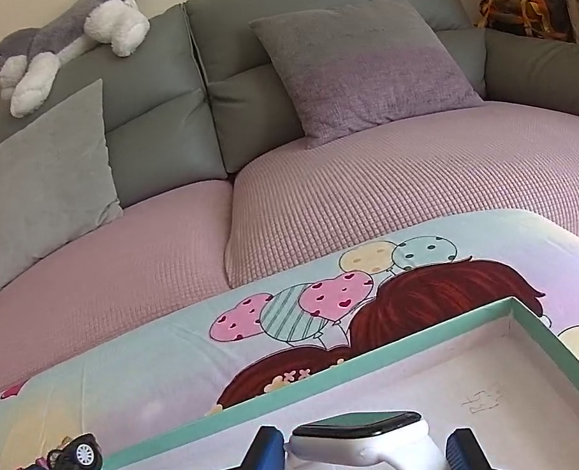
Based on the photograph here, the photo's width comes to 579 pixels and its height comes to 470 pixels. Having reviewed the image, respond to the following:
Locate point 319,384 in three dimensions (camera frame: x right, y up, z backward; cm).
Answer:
(1.6, -8.3, -20.7)

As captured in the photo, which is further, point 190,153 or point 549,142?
point 190,153

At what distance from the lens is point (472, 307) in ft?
0.83

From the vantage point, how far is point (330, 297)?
317mm

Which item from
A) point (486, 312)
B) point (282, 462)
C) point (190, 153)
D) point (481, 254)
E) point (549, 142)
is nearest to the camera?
point (282, 462)

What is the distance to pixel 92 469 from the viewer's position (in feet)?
0.45

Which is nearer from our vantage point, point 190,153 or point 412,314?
point 412,314

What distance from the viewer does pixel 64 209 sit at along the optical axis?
0.77 m

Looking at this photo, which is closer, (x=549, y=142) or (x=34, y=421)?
(x=34, y=421)

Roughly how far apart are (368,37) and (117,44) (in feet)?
2.02

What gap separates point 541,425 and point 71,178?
92.3 cm

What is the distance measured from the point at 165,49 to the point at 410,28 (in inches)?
24.03

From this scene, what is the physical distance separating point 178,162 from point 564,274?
846 mm

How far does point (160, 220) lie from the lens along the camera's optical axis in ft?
2.30

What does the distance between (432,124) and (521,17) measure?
2.273ft

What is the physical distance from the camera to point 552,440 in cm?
14.6

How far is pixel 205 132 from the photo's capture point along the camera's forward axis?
944mm

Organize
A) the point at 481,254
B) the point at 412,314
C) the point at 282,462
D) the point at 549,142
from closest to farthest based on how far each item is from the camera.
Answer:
1. the point at 282,462
2. the point at 412,314
3. the point at 481,254
4. the point at 549,142

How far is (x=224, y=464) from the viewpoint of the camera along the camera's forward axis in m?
0.20

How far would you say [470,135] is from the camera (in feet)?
1.98

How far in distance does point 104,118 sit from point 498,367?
102.5cm

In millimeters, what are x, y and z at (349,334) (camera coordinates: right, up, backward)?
(43, -71, -274)

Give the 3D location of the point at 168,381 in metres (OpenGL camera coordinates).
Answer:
(-0.103, -0.113, -0.294)
